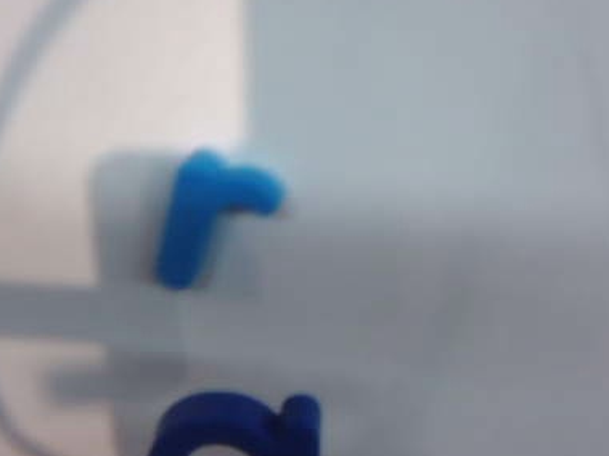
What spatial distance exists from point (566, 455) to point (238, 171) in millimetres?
78

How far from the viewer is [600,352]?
0.124 metres

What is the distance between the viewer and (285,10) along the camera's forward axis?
10.9cm

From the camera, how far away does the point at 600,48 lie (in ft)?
0.351

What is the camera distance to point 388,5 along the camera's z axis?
0.108 meters

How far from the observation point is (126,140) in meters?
0.119

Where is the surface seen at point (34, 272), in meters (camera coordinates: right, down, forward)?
(-0.048, 0.008, 0.129)

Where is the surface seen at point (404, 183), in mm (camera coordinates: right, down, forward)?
(16, -7, 117)

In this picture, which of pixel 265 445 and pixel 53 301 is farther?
pixel 53 301

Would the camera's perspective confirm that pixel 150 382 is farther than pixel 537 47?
Yes

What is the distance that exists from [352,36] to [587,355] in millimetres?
67

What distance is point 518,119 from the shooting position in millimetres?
112

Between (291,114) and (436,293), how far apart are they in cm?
3.9

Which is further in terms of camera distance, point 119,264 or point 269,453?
point 119,264

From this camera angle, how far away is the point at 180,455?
0.323 ft

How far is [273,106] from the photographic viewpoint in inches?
4.51

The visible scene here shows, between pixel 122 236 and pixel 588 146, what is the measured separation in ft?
0.252

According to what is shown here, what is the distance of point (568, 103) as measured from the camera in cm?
11.0

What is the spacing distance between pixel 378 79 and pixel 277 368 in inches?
2.15

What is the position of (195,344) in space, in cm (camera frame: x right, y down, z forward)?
(-2.0, 2.1, 13.1)
